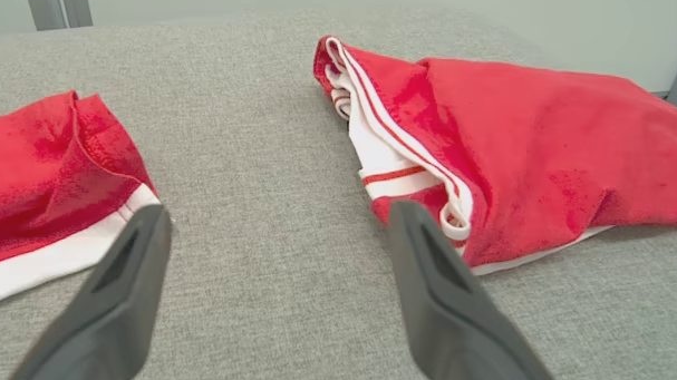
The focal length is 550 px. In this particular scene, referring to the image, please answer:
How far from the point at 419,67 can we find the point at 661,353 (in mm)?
175

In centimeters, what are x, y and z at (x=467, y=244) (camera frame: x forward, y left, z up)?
(20.9, -4.6, -1.9)

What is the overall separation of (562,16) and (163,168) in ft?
2.532

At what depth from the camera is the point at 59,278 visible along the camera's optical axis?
0.212 metres

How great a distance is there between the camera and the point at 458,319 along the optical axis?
8.2cm

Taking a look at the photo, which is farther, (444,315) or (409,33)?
(409,33)

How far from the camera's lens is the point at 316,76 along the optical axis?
0.331 meters

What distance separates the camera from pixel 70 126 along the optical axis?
21.8 centimetres

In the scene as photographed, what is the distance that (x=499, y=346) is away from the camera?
78 mm

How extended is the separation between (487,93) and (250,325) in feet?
0.555

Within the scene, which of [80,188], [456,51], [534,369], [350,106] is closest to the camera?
[534,369]

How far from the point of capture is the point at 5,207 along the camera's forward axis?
0.669ft

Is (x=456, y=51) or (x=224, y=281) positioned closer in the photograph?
(x=224, y=281)

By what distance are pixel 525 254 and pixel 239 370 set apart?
12.3 centimetres

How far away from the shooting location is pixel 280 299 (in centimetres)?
21.9

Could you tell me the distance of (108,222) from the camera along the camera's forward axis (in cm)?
22.5

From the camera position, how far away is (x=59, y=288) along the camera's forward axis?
20.9 centimetres

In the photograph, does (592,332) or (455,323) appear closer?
(455,323)

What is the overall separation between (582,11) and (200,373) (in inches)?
33.78

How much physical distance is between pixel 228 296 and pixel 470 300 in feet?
0.488

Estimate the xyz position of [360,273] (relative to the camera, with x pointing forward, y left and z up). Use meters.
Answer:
(0.234, -0.009, -0.034)

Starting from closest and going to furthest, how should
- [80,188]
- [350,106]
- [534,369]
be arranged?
[534,369], [80,188], [350,106]

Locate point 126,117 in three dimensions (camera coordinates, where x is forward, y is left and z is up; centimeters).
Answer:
(30.1, 12.1, 4.2)
